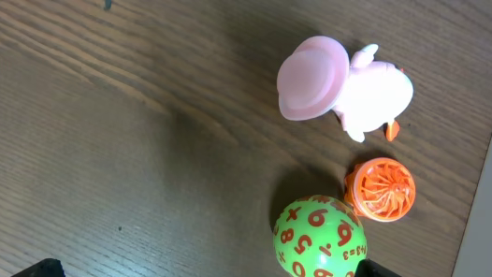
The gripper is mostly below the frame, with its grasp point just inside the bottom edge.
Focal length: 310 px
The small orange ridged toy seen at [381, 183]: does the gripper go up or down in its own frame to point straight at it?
Down.
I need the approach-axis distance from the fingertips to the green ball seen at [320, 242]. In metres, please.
~0.086 m.
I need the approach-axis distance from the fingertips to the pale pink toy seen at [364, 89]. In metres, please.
~0.168 m.
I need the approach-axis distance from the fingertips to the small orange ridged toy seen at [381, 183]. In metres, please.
~0.143 m.
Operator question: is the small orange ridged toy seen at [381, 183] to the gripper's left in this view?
Nope.
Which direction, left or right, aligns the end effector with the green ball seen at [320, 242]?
Right.
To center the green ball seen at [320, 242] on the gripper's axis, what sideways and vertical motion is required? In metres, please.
0.077 m to the right; 0.058 m down.
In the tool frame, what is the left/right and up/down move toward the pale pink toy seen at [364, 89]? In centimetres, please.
12.6 cm to the right; 2.4 cm up.
